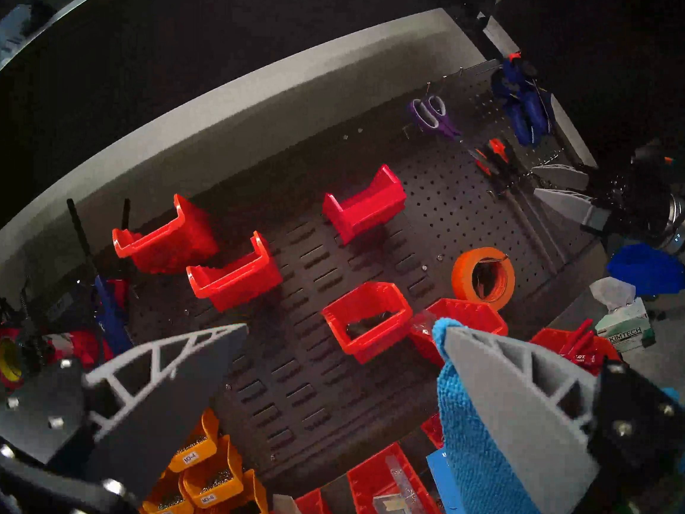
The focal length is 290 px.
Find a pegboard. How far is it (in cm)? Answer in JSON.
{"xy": [300, 407], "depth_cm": 49.3}
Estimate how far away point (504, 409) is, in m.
0.072
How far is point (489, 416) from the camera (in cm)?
7.8
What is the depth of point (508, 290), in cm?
50.4
